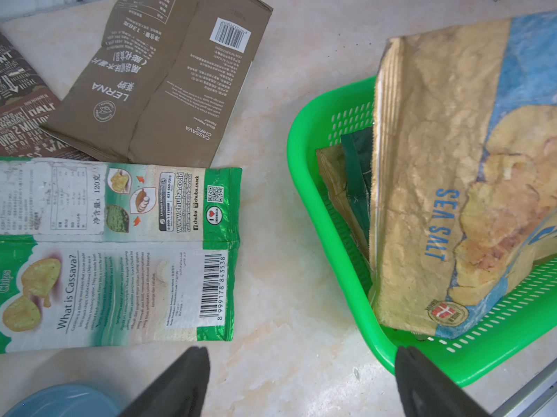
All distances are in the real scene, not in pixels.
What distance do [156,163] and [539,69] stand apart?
0.322m

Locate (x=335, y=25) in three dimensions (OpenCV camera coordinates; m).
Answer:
(0.092, -0.270, 0.374)

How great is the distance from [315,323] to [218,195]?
6.91 inches

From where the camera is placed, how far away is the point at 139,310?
9.99 inches

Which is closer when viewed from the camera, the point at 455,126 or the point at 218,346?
the point at 455,126

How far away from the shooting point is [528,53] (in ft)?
0.394

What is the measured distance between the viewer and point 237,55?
309 millimetres

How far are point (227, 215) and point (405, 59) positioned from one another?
21.0 centimetres

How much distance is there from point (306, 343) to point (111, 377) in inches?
7.87

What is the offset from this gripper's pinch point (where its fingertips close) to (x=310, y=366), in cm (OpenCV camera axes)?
(2.8, 10.8, 15.5)

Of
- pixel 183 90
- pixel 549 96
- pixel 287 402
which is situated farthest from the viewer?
pixel 183 90

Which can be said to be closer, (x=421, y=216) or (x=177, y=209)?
(x=421, y=216)

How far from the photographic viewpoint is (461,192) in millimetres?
140

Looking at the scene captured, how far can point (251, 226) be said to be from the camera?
0.287 metres

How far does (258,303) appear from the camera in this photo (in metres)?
0.264

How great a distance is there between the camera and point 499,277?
152 mm

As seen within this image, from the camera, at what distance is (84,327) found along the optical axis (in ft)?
0.806

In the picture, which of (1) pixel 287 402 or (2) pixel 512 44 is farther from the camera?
(1) pixel 287 402

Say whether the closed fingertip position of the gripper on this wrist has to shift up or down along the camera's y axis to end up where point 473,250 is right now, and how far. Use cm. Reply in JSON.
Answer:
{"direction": "up", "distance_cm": 2.8}

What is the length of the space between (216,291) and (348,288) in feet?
0.490

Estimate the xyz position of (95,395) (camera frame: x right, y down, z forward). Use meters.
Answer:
(-0.159, 0.153, 0.209)

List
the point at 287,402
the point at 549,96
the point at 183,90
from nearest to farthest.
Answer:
the point at 549,96 → the point at 287,402 → the point at 183,90

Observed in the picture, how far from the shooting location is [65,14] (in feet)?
1.163

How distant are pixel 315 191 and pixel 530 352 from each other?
1.104ft

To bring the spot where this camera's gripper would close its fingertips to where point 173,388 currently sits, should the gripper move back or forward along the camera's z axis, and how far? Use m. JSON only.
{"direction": "back", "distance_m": 0.024}

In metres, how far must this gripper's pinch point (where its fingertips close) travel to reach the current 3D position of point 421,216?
0.123

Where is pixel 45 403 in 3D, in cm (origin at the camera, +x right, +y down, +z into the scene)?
(-19.9, 15.7, 20.8)
